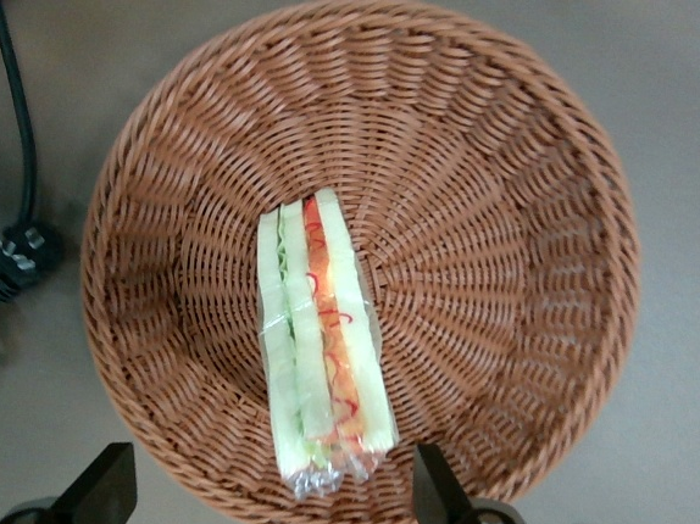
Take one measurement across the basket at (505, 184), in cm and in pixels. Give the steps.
Real size ≈ 29.0 cm
Edges: (82, 272), (638, 272)
Size in pixels = 638 - 82 = 556 px
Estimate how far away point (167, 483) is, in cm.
33.0
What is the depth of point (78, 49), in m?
0.290
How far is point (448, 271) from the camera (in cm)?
28.0
